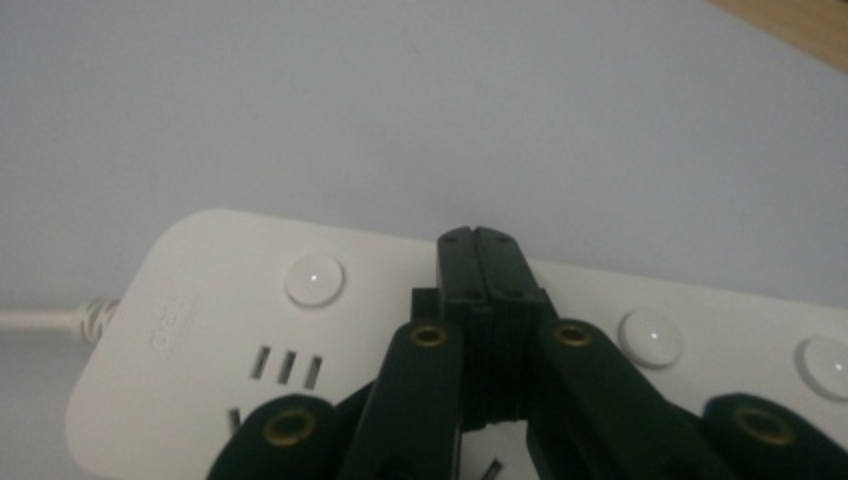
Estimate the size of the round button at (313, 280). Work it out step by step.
Actual size: about 1.4 cm
Endpoints: (287, 280), (343, 280)
Size in the image = 343 - 287 = 56 px
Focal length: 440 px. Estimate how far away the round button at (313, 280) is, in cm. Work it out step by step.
Distance from the camera = focal length * actual size / size in the image = 440 * 1.4 / 56 = 11.0 cm
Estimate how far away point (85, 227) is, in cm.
15.3
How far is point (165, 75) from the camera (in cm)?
19.0
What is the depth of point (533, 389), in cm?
7.2
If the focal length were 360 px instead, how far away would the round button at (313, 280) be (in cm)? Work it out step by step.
Distance from the camera = focal length * actual size / size in the image = 360 * 1.4 / 56 = 9.0 cm
